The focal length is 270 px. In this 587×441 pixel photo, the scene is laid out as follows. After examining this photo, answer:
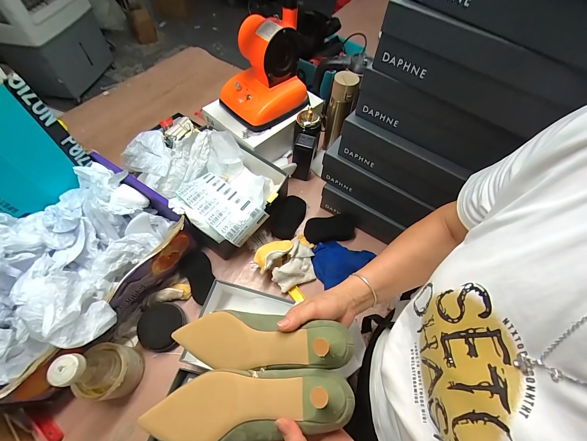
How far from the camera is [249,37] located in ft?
2.166

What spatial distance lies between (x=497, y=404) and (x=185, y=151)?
729mm

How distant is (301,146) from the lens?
691 mm

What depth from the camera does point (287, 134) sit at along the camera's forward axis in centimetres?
78.7

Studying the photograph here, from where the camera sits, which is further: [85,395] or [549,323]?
[85,395]

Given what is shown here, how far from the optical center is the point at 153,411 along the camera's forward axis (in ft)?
1.006

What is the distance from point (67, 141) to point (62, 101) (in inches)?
69.23

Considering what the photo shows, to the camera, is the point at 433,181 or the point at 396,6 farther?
the point at 433,181

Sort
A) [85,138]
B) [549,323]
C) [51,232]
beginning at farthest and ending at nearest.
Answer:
1. [85,138]
2. [51,232]
3. [549,323]

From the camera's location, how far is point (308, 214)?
2.464 ft

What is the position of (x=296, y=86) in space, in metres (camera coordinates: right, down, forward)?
(0.008, -0.387, 0.767)

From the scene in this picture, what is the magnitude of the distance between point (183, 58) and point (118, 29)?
1.718 meters

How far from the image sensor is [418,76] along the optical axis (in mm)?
411

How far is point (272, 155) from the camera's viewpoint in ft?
2.661

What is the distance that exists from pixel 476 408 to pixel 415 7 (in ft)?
1.503

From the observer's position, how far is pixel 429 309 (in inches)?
10.88

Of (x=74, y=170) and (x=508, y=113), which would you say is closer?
(x=508, y=113)

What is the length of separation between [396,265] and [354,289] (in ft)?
0.242

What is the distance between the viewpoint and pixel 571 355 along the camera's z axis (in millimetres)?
163

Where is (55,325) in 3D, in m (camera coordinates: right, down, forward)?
(-0.329, 0.145, 0.369)

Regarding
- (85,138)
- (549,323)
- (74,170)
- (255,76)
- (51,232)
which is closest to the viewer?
(549,323)

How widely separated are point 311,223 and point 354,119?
27.9 cm

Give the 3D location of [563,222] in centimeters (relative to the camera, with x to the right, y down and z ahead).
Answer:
(19.4, 0.2, 19.1)
